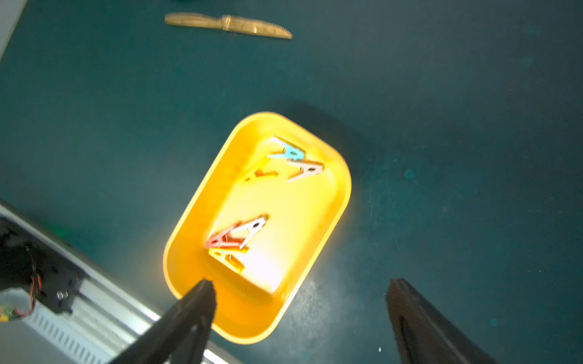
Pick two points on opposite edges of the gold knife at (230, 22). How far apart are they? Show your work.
True size ≈ 22.4 cm
Endpoints: (165, 15), (288, 30)
Size in the image = √((288 - 165)² + (30 - 15)²) = 124 px
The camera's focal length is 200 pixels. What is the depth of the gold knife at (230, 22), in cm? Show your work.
Distance from the camera = focal length · true size / size in the image = 200 · 22.4 / 124 = 36.1 cm
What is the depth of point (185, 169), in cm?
33.5
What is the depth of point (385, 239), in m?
0.296
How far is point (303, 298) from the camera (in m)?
0.300
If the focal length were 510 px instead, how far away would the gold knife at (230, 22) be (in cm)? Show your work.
Distance from the camera = focal length · true size / size in the image = 510 · 22.4 / 124 = 92.1 cm
